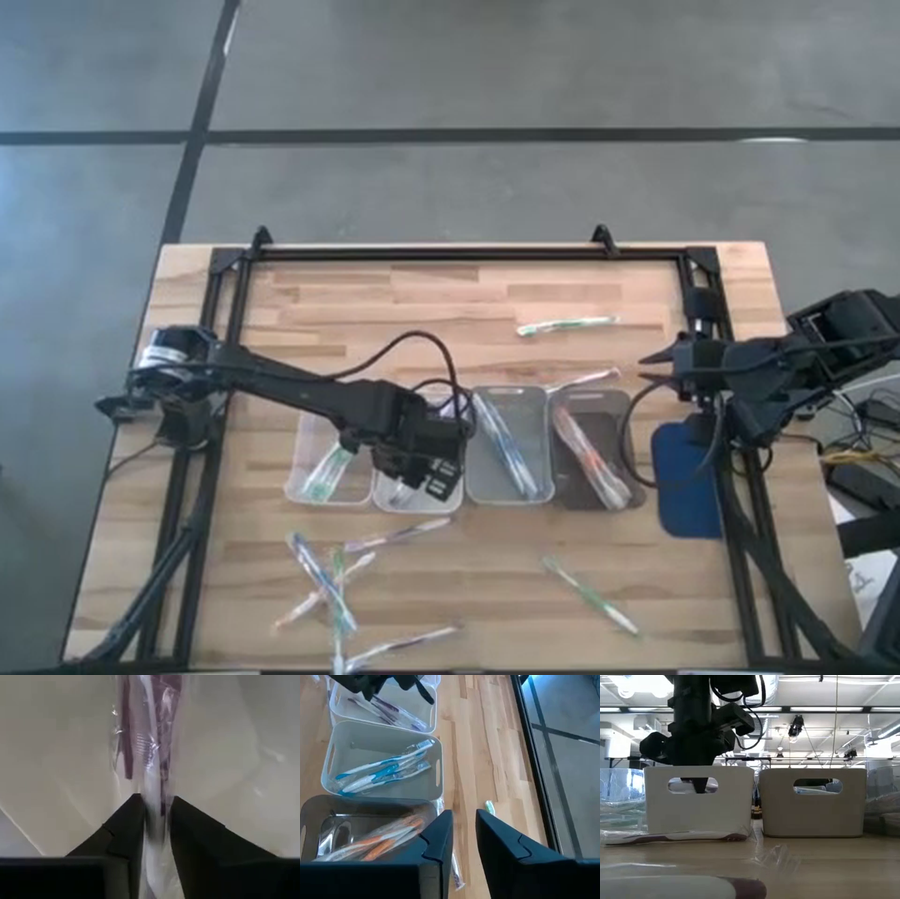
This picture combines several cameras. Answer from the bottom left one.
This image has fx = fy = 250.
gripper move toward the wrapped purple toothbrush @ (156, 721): 0.2 centimeters to the left, 3.8 centimeters up and 0.6 centimeters back.
